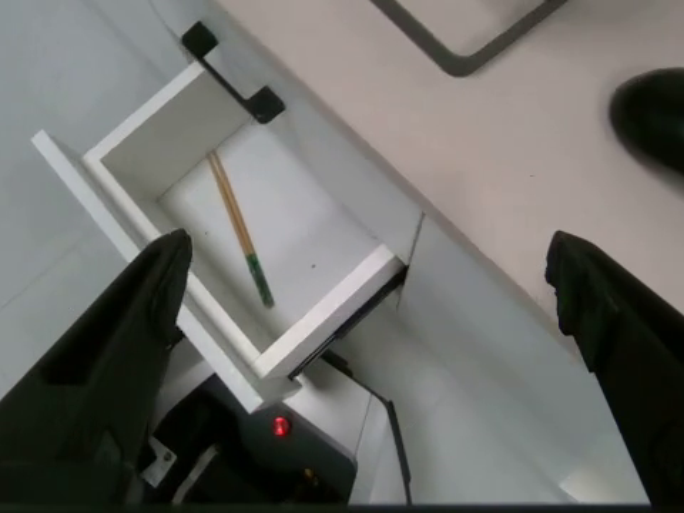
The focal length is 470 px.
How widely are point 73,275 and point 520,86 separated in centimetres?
110.6

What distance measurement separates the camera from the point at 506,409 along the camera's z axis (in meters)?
0.605

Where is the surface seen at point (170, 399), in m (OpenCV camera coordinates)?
(-0.274, 0.229, 0.731)

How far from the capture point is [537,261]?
0.172 meters

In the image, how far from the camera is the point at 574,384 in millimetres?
262

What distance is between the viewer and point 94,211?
0.469 meters

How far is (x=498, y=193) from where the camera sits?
179 millimetres

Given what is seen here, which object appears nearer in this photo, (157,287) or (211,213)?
(157,287)

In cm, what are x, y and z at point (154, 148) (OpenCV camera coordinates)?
(-23.2, -13.2, 56.7)

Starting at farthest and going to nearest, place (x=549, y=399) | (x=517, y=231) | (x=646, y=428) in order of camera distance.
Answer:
(x=549, y=399)
(x=517, y=231)
(x=646, y=428)

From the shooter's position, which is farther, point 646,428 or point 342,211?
point 342,211

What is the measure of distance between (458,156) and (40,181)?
120.1 cm

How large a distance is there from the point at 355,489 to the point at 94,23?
1220 millimetres

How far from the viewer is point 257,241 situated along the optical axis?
62.1 cm

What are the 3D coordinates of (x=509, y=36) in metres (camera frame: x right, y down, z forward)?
(0.068, -0.089, 0.188)

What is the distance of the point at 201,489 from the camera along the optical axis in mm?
726

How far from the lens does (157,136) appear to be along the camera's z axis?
0.554 m

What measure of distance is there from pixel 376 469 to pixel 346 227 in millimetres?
367

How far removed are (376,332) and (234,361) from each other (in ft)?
1.744

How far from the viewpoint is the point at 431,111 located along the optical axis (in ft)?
0.622

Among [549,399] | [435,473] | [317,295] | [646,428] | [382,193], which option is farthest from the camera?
[435,473]

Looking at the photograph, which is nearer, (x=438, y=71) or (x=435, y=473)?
(x=438, y=71)

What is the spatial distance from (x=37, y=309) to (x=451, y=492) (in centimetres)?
97.8
